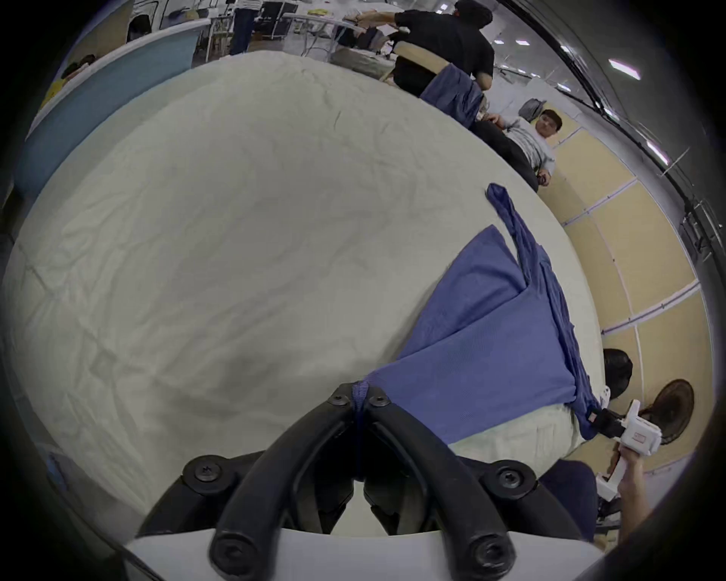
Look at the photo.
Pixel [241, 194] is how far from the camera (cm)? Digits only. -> 17.5
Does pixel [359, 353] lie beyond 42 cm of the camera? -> no
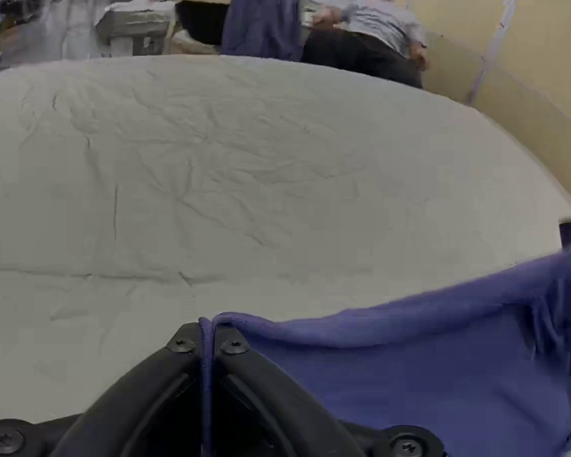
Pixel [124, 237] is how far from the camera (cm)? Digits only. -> 26.3
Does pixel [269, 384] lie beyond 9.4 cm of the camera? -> no
